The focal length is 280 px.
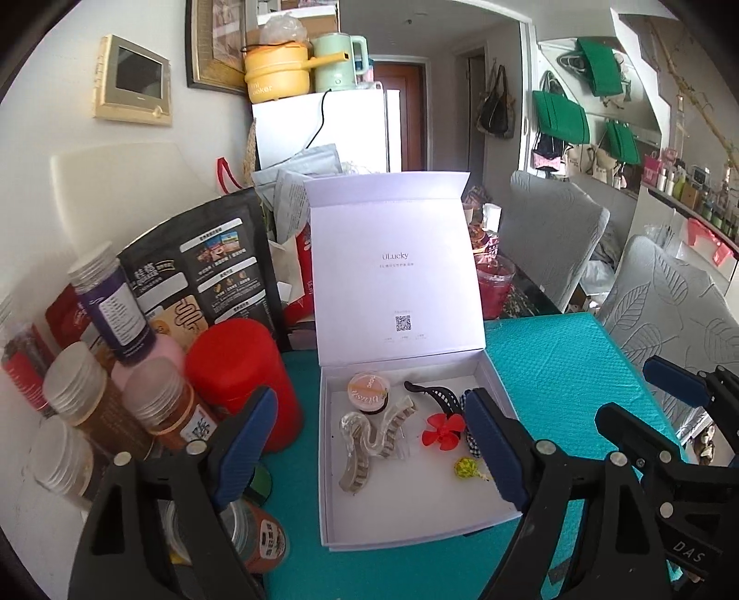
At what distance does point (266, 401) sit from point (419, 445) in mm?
270

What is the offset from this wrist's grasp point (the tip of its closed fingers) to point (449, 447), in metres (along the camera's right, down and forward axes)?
(0.093, 0.117, 0.156)

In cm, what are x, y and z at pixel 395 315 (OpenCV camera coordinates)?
(3.5, 0.4, 36.2)

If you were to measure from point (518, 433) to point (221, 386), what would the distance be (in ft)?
0.789

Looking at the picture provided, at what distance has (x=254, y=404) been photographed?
95mm

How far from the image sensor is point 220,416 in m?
0.246

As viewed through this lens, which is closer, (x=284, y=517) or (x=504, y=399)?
(x=284, y=517)

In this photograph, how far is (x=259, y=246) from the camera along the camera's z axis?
34.6cm

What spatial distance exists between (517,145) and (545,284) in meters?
1.417

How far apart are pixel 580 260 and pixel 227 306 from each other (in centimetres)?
85.5

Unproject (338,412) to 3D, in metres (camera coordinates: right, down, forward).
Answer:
(-0.039, 0.133, 0.361)

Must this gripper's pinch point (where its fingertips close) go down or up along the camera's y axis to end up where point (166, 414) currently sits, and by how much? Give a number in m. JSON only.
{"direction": "down", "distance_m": 0.042}

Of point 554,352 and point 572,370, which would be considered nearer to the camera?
point 572,370

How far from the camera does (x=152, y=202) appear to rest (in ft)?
1.143

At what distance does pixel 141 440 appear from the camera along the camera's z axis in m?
0.161

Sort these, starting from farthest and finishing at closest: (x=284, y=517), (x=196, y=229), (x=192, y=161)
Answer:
(x=192, y=161) → (x=196, y=229) → (x=284, y=517)

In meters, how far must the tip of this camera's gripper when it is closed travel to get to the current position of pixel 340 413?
0.252

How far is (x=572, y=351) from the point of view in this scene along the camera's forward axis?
39.7 centimetres

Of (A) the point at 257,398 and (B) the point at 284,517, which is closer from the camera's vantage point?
(A) the point at 257,398

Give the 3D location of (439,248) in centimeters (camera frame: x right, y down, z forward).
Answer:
(9.7, -8.9, 37.4)

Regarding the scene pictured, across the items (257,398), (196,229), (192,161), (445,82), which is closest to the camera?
(257,398)

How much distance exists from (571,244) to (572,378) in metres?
0.507

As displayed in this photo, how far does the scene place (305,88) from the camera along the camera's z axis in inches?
28.59

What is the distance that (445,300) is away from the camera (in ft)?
1.199

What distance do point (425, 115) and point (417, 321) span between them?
3772 mm

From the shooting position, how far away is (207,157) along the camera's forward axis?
57.3 centimetres

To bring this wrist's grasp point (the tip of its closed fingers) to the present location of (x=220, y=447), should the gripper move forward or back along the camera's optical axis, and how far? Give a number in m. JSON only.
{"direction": "back", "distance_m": 0.060}
